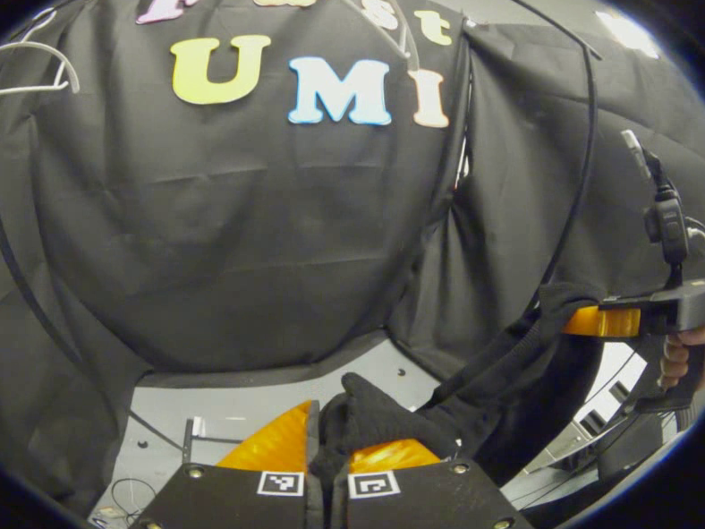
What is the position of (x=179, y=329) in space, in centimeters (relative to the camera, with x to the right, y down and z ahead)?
(-67.6, 30.0, 95.5)

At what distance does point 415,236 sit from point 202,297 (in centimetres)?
93.4

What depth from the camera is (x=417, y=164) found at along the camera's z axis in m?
1.082

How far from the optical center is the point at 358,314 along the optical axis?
4.350ft

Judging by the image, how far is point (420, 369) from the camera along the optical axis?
140.8 cm

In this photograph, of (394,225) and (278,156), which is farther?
(394,225)

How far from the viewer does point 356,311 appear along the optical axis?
1.308 m

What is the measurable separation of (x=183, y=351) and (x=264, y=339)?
364mm

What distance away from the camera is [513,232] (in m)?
1.103

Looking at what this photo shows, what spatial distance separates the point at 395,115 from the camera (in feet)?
3.083

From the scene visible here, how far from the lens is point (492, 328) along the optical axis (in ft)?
4.001

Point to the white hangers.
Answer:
(21,90)

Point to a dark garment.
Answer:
(513,362)

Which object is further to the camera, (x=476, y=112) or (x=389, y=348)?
(x=389, y=348)

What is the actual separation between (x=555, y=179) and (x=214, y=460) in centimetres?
184.5

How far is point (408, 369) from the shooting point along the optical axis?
1.401 m

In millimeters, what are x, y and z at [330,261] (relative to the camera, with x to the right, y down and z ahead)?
(-84, -12, 1106)

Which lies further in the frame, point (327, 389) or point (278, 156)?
point (327, 389)

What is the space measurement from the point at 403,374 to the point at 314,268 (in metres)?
0.800
